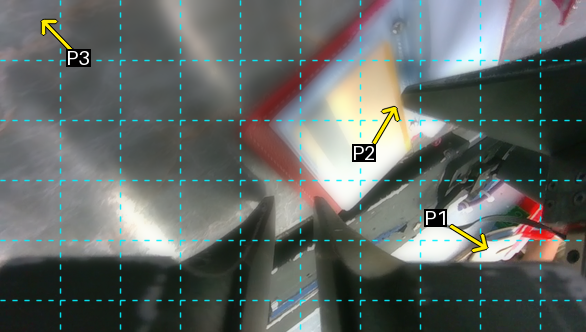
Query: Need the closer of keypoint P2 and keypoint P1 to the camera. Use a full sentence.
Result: Of keypoint P2 and keypoint P1, nearest the camera position is keypoint P2.
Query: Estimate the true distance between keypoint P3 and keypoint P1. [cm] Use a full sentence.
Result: The 3D distance between keypoint P3 and keypoint P1 comes to 68.5 cm.
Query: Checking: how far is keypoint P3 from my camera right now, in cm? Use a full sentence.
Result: The depth of keypoint P3 is 6.9 cm.
